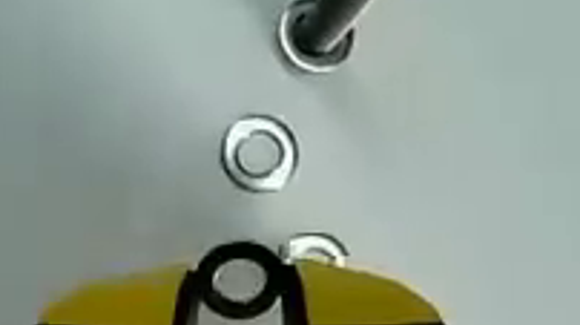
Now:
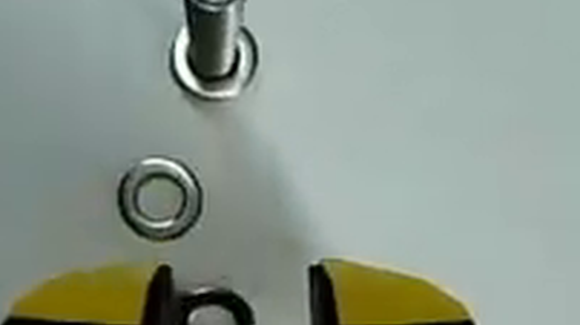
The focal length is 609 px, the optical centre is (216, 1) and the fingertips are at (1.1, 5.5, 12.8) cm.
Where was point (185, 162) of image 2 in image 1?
[285, 122]
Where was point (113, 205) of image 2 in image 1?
[213, 161]
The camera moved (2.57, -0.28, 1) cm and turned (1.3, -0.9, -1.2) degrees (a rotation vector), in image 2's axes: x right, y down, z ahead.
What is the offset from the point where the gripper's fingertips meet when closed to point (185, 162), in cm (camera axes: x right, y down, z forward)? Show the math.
Match in image 1: (285, 122)
Lens distortion: small
With the camera's turn undone = (285, 122) rotated by (-1.3, 0.9, 1.2) degrees = (292, 138)
Disparity in x = 292 - 185 = 107 px
Pixels from centre = 292 - 216 = 76 px
Depth = (focal length · move right - pixels from centre · move ahead) / disparity = (609 · 2.57 - 76 · 1) / 107 = (1565.13 - 76) / 107 = 1489.13 / 107 = 13.9 cm
Right of the camera = (x - centre x) · depth / focal length = (185 - 216) · 13.9 / 609 = -0.7 cm
Down from the camera = (y - centre y) · depth / focal length = (162 - 1) · 13.9 / 609 = 3.7 cm
Offset = (right, down, depth) - fingertips = (-0.7, 3.7, 13.9) - (1.1, 5.5, 12.8) = (-1.8, -1.8, 1.1) cm
Would closing now pinch that exact spot? maybe
